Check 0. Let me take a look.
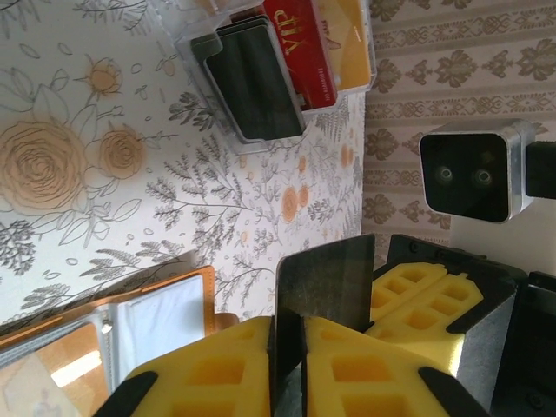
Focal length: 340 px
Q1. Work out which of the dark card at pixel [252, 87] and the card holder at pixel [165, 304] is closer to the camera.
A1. the card holder

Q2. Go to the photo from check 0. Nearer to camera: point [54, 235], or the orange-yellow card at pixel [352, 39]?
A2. point [54, 235]

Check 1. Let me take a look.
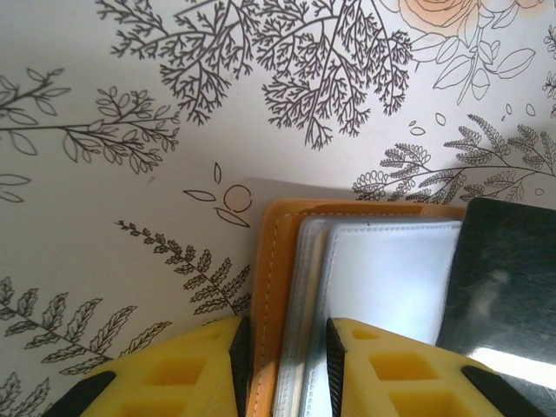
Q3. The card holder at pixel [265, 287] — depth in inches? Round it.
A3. 3 inches

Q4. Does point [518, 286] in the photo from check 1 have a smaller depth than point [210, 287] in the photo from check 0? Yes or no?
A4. yes

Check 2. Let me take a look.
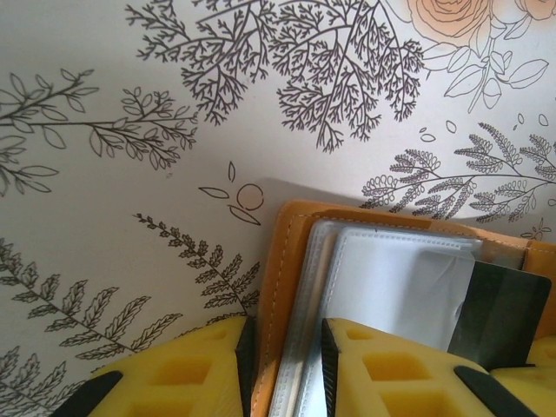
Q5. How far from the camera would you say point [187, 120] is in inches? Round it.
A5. 3 inches

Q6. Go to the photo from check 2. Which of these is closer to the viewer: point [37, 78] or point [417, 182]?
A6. point [37, 78]

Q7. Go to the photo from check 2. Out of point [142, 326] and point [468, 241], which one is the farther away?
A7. point [468, 241]

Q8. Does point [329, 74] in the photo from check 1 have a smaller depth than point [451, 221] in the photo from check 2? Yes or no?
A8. yes

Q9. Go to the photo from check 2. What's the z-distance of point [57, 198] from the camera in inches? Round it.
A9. 3 inches

